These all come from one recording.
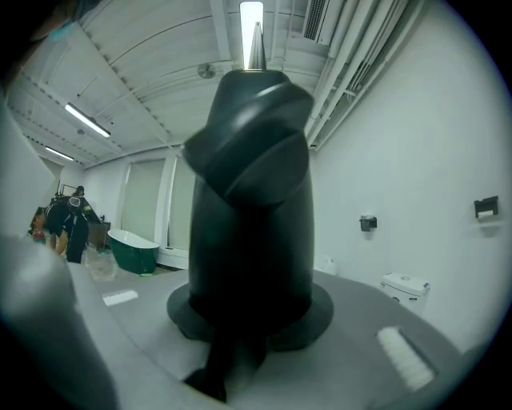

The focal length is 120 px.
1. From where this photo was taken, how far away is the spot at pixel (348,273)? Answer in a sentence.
From where the picture was taken, the spot at pixel (348,273) is about 4 feet away.
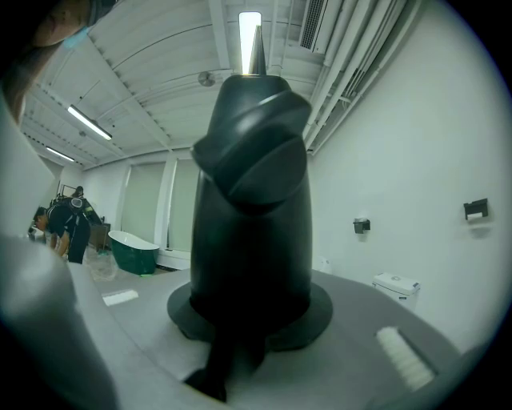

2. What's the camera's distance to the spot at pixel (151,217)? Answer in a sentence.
The spot at pixel (151,217) sits 7 feet from the camera.
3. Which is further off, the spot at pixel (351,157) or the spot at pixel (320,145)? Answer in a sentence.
Of the two, the spot at pixel (351,157) and the spot at pixel (320,145), the farther is the spot at pixel (320,145).
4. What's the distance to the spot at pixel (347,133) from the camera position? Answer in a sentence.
The picture puts the spot at pixel (347,133) at a depth of 4 feet.
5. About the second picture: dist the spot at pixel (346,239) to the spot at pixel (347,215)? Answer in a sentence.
As the crow flies, the spot at pixel (346,239) to the spot at pixel (347,215) is 1 foot.
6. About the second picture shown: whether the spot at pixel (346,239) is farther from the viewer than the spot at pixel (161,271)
No.
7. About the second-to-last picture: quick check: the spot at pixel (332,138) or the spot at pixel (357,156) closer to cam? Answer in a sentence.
From the camera's viewpoint, the closer of the spot at pixel (332,138) and the spot at pixel (357,156) is the spot at pixel (357,156).
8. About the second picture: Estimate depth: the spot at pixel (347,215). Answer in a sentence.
Judging by eye, the spot at pixel (347,215) is 4 feet from the camera.
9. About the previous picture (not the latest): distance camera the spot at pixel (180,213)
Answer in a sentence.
Seen from the camera, the spot at pixel (180,213) lies at a depth of 7 feet.
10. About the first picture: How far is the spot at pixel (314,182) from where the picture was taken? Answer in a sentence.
In camera coordinates, the spot at pixel (314,182) has a depth of 8 feet.
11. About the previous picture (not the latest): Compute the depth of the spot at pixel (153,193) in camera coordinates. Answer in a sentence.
The spot at pixel (153,193) lies at roughly 7 feet from the camera.
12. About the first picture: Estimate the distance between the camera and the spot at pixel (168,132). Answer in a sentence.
The spot at pixel (168,132) has a depth from the camera of 7 feet.
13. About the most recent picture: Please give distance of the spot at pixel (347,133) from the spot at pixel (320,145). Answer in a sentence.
A string stretched from the spot at pixel (347,133) to the spot at pixel (320,145) would measure 2 feet.
